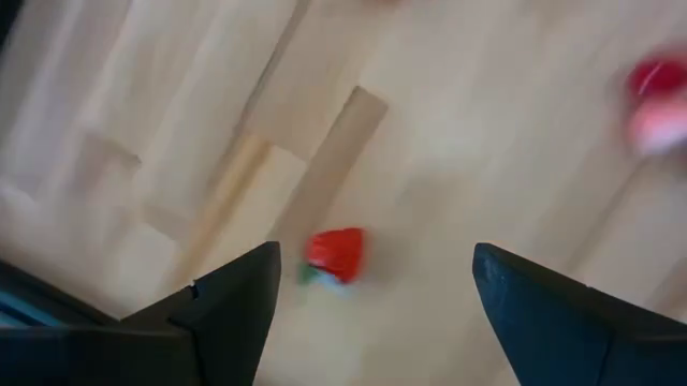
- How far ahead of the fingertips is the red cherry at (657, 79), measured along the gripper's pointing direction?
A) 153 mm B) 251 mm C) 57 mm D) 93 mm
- D) 93 mm
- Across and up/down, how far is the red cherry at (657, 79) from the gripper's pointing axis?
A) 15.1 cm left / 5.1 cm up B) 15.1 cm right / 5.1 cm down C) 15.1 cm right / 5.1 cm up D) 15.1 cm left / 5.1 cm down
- C) 15.1 cm right / 5.1 cm up
